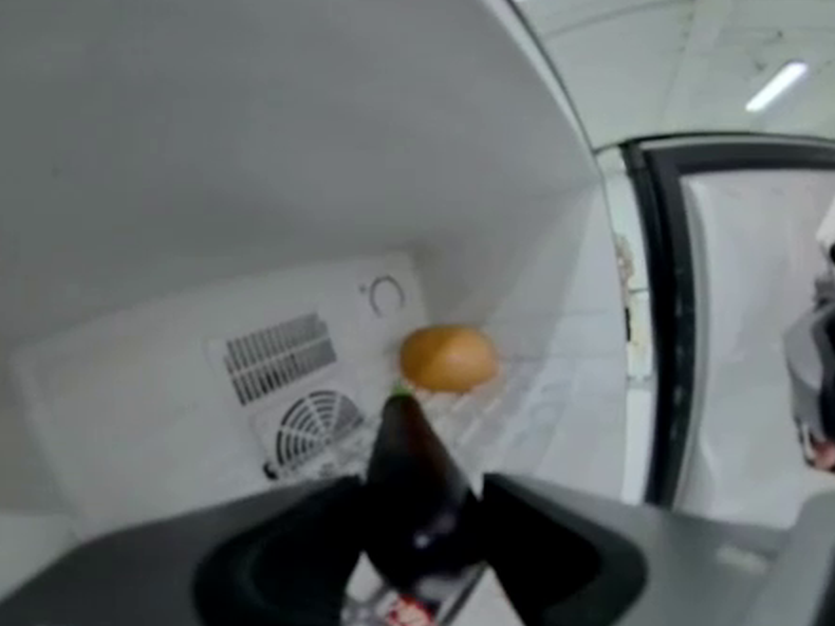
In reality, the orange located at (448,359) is 2.3 in wide.
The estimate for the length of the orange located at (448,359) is 3.3 in.
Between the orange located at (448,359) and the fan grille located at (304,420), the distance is 4.8 in.
